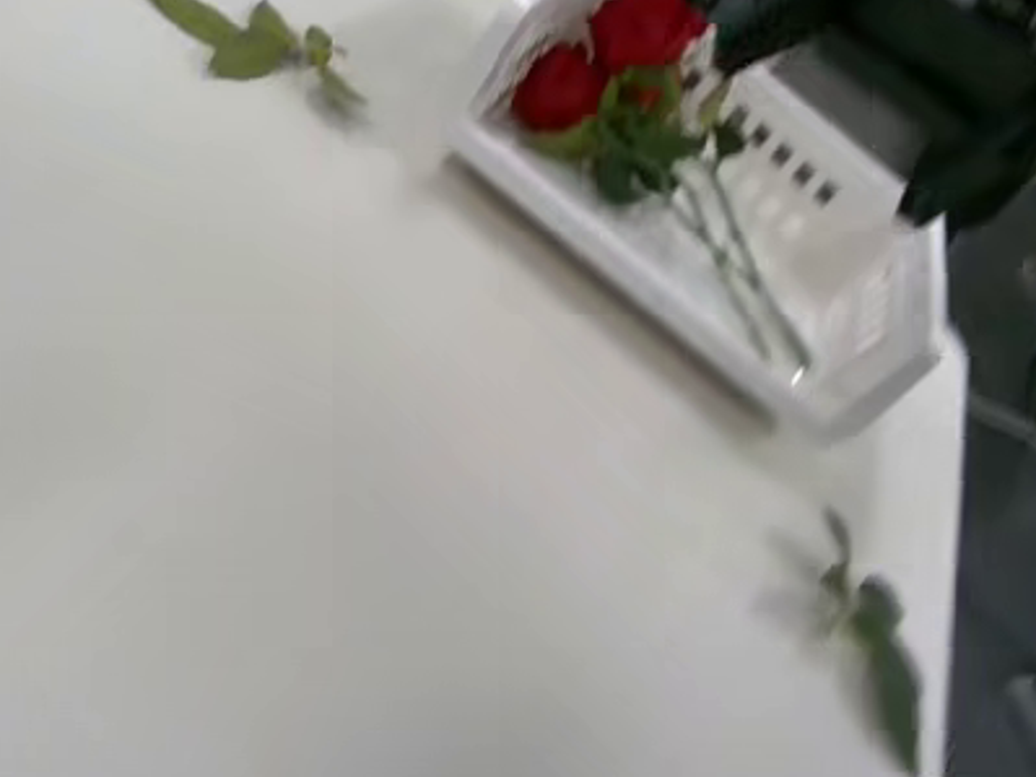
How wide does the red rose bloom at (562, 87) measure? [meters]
approx. 0.072 meters
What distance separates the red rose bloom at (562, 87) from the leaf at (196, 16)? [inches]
approx. 10.6 inches
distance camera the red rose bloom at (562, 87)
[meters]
approx. 0.762 meters
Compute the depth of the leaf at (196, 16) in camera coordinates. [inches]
approx. 26.1 inches
